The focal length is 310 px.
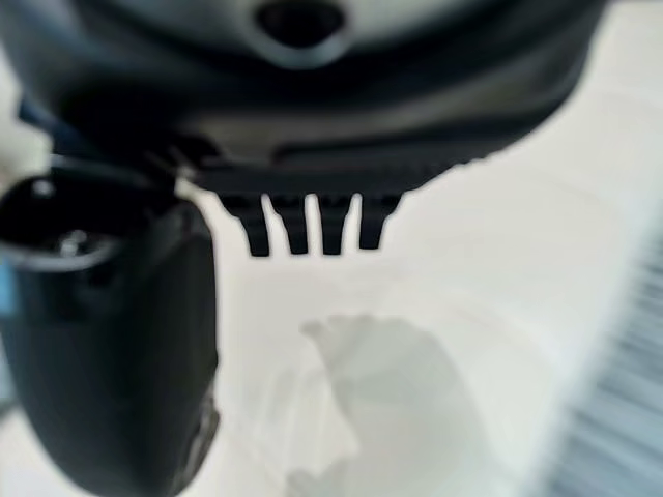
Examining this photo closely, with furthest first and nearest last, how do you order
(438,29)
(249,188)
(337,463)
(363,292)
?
1. (363,292)
2. (337,463)
3. (249,188)
4. (438,29)

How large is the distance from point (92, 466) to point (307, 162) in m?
0.085

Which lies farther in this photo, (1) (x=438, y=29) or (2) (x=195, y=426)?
(2) (x=195, y=426)

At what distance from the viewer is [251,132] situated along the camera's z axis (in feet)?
0.186

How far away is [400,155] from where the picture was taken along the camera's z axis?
0.064 metres

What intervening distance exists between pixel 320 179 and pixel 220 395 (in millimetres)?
214

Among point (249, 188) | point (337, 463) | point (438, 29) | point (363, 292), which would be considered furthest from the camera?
point (363, 292)

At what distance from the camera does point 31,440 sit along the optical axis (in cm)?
25.7

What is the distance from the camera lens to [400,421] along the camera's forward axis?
19.5 centimetres

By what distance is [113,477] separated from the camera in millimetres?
73

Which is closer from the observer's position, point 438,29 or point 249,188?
point 438,29

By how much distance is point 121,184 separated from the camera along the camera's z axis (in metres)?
0.061

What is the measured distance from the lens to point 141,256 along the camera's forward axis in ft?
0.199

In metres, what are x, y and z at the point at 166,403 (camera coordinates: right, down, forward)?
(-0.039, 0.034, 0.074)

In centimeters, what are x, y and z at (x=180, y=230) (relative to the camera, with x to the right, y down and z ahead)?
(-3.3, -0.6, 6.8)

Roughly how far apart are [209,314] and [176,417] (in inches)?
1.06

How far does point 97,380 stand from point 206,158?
0.050 m

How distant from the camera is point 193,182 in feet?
0.220

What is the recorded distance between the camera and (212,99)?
0.050 meters

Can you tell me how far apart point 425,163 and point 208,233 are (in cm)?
5.5

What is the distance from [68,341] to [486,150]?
9.1cm

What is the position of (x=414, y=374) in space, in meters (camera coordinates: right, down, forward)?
(0.057, 0.077, 0.208)
